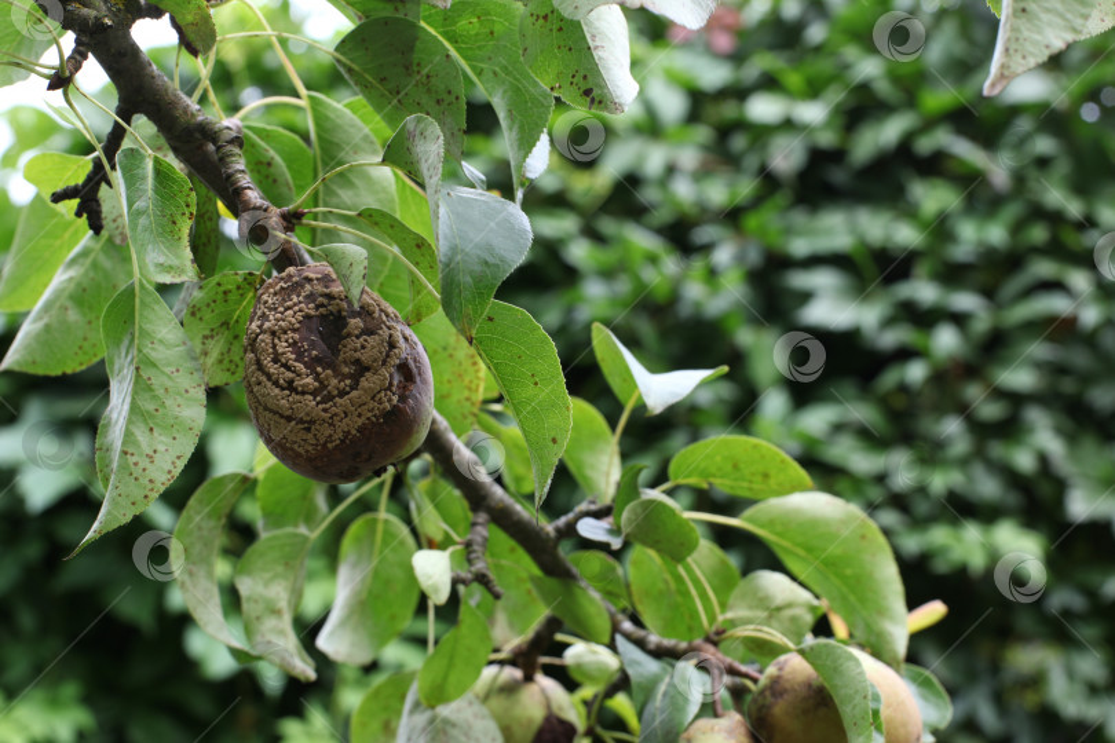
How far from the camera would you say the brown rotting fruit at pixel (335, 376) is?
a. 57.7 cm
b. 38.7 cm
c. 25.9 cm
b.

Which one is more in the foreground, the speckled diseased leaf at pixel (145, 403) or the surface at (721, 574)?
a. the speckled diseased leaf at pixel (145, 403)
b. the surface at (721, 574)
a.

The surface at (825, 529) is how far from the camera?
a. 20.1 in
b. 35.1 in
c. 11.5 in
a.

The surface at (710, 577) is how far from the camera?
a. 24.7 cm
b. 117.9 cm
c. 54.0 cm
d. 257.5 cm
c.

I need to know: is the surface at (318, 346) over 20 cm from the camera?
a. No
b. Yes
b.

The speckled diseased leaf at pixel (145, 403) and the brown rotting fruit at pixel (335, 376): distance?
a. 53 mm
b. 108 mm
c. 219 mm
a.

